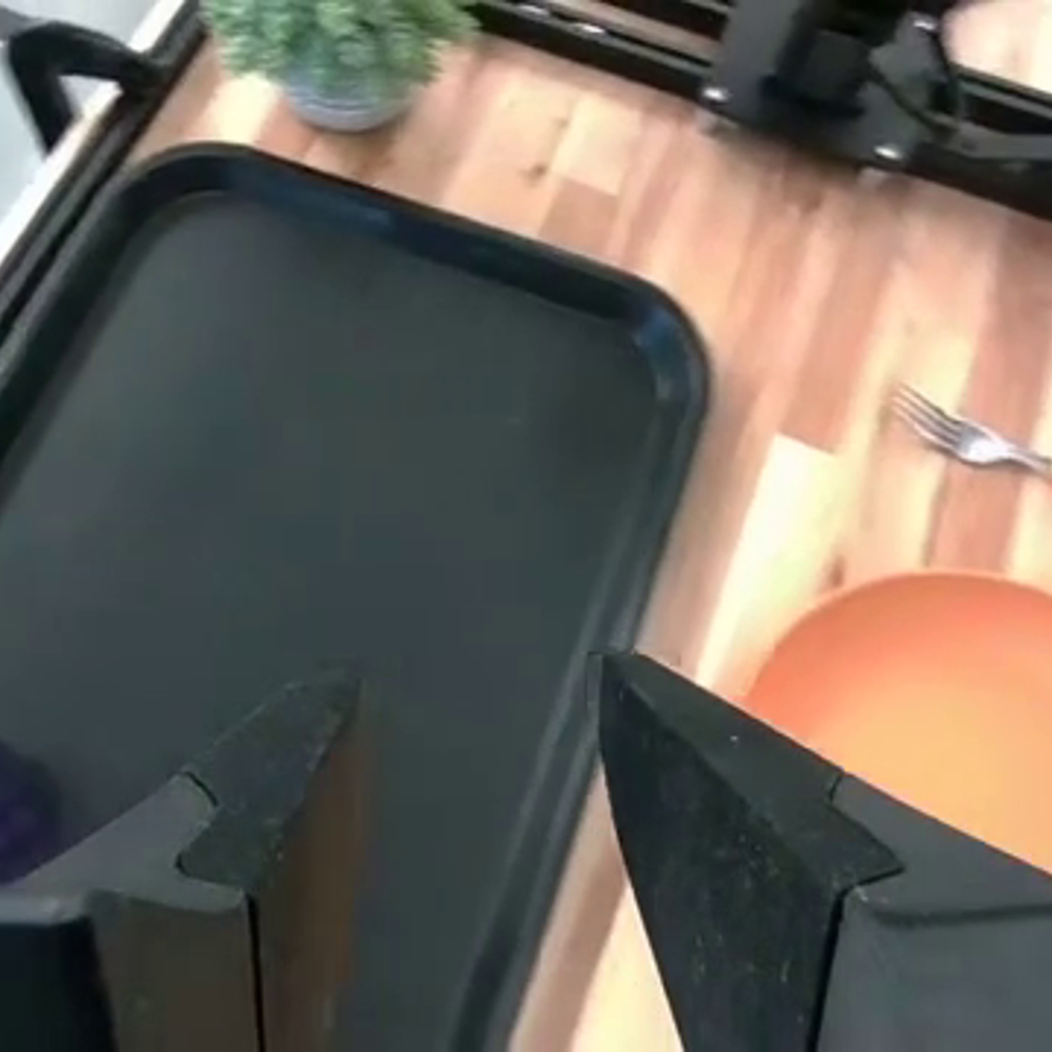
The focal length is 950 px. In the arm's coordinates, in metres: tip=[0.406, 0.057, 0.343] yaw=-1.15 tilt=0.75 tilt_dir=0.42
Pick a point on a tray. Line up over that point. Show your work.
Tray: pixel (325, 436)
Spot straight below the gripper: (432, 877)
Error right in the picture: about -0.056 m
Error up in the picture: about 0.225 m
Picture right, in the arm's axes = (cos(yaw), sin(yaw)) = (cos(-1.15), sin(-1.15)) = (0.408, -0.913)
Picture up, in the arm's axes = (-sin(yaw), cos(yaw)) = (0.913, 0.408)
Move = error right * picture right + error up * picture up = -0.056 * (0.408, -0.913) + 0.225 * (0.913, 0.408) = (0.183, 0.143) m
New position = tip + move = (0.406, 0.057) + (0.183, 0.143) = (0.589, 0.200) m
Length of the move = sqrt(0.183^2 + 0.143^2) = 0.232 m
Lined up before the move (within 0.02 m)? 0.232 >= 0.02, so no
